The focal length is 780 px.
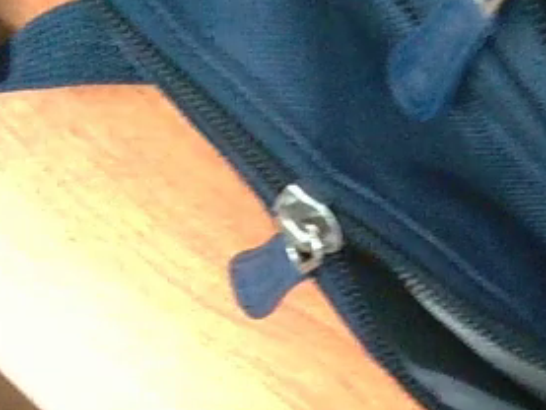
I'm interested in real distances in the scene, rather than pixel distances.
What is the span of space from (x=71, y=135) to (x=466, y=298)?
3.98 inches

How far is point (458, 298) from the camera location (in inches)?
5.10

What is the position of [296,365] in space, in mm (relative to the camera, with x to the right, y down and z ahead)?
(6, 37, 179)

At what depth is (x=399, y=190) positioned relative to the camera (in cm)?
13.3

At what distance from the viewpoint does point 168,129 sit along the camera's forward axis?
0.183 m

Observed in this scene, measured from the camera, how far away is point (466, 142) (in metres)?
0.133

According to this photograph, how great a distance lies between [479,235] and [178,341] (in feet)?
0.263

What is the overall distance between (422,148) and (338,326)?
5.9 centimetres

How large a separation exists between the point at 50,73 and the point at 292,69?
6.7cm

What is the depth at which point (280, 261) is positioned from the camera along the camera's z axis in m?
0.144

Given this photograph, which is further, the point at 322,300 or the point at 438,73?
the point at 322,300

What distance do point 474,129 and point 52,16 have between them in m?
0.097

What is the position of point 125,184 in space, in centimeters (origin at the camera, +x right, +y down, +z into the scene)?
(-3.3, -0.4, 18.5)

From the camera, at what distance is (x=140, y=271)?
0.184m

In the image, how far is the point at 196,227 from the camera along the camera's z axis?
0.182 meters

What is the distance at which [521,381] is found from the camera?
0.139 metres

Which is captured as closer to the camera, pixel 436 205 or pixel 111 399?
pixel 436 205

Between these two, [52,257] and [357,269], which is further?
[52,257]

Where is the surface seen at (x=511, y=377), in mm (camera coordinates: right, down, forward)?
(45, 33, 140)

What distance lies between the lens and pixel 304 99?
0.136 meters

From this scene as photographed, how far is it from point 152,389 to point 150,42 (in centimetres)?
8.1
